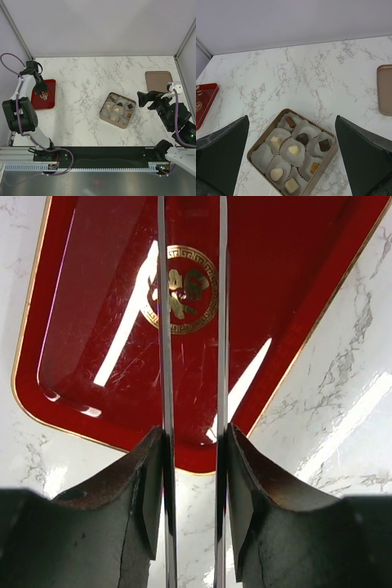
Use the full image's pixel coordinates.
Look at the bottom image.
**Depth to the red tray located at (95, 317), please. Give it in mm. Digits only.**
213

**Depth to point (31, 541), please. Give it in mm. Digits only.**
36

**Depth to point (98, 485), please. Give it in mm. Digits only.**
81

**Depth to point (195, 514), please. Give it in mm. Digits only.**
297

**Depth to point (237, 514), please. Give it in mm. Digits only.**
99

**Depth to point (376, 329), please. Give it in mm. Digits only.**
219

